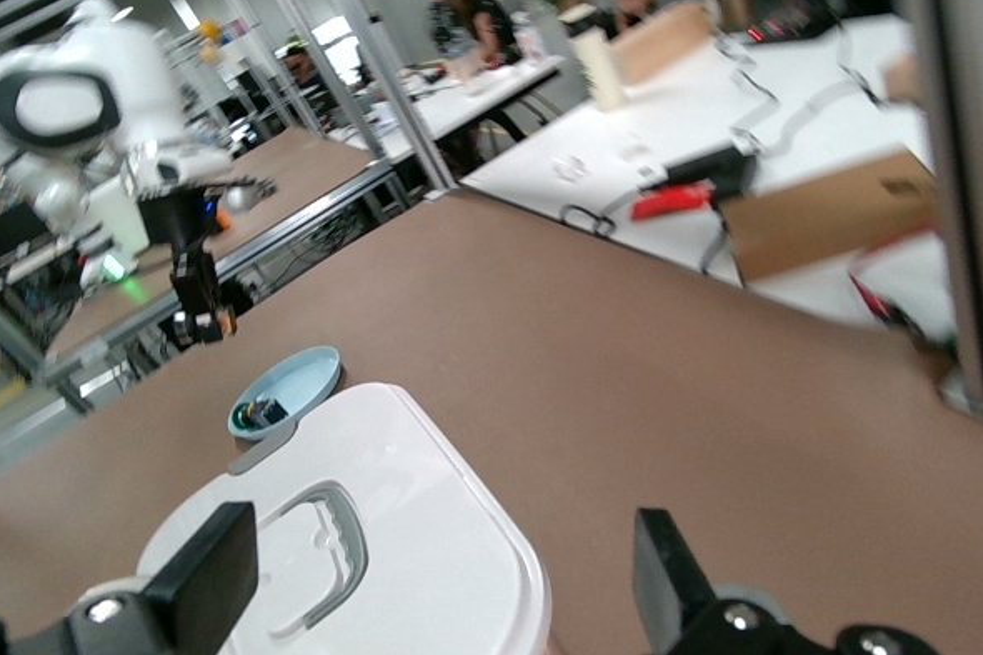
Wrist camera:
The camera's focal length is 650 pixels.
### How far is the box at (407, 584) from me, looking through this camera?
about 13.7 in

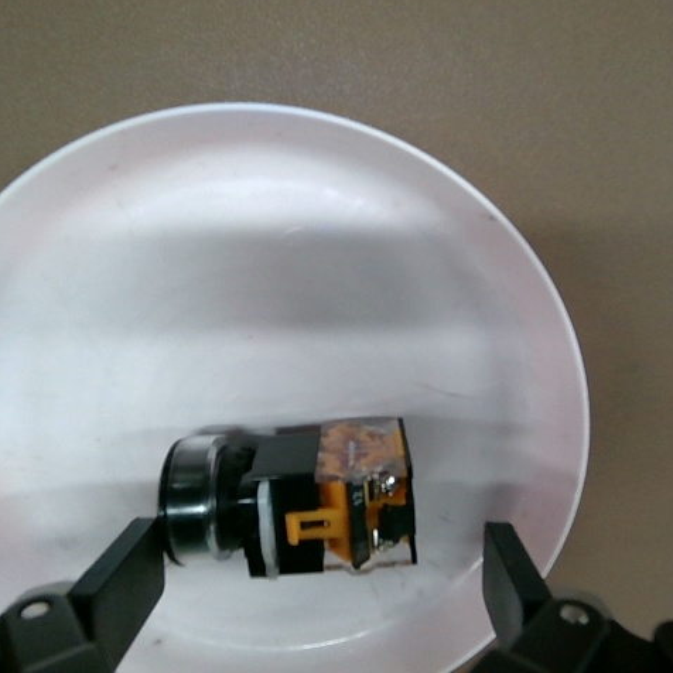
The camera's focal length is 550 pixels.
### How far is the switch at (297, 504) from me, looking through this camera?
about 5.5 in

